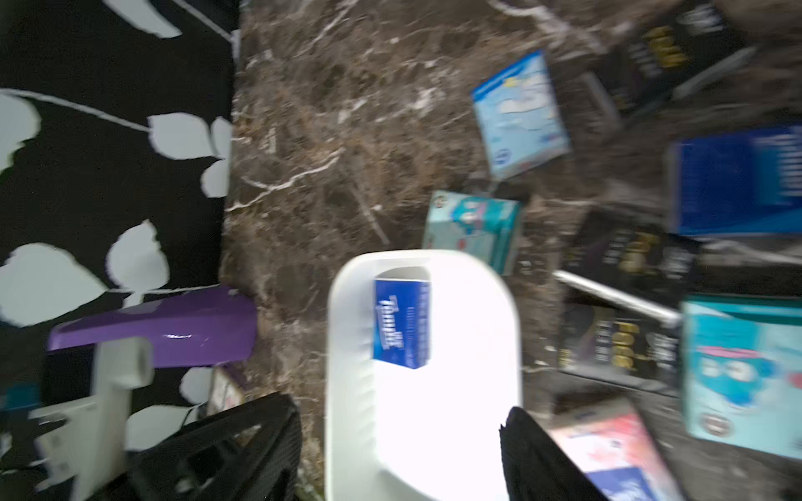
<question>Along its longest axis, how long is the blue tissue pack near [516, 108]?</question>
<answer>Physically, the blue tissue pack near [516, 108] is about 7.8 cm in length.</answer>
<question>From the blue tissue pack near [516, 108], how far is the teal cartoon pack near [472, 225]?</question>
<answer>The segment joining the blue tissue pack near [516, 108] and the teal cartoon pack near [472, 225] has a length of 8.8 cm.</answer>
